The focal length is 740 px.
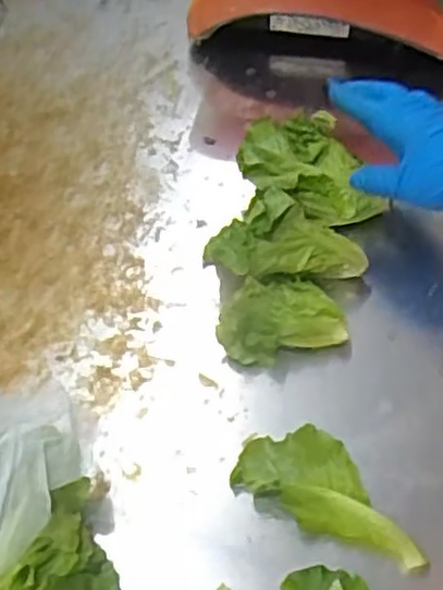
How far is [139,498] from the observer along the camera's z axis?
52.4 centimetres

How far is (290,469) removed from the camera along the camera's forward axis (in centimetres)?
51.9

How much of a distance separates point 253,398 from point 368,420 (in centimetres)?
8.6

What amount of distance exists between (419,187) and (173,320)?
217 mm

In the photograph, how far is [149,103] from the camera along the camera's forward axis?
739 mm

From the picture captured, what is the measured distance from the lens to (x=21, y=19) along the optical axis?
82.0 cm

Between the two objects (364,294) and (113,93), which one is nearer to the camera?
(364,294)

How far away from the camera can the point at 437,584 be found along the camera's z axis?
0.48 meters

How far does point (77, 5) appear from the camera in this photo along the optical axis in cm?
83.6

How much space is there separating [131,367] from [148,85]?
32.6cm

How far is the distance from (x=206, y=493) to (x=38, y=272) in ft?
0.81

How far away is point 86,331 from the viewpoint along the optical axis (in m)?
0.60

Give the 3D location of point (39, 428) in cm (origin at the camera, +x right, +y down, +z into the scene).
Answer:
(-11.6, 8.5, 46.7)

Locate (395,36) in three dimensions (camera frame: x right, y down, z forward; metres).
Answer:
(0.166, -0.247, 0.713)

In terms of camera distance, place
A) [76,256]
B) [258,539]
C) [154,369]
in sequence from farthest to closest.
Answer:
[76,256], [154,369], [258,539]

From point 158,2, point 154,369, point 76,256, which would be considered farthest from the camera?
point 158,2

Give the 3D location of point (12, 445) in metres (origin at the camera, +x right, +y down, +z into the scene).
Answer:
(-0.131, 0.094, 0.457)

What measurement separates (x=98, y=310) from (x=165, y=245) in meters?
0.09

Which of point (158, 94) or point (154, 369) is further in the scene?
point (158, 94)

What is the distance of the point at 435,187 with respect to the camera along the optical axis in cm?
53.0

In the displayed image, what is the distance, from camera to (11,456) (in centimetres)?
45.5

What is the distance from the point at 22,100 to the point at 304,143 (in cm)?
30.8

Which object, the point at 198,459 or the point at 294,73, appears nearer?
the point at 198,459
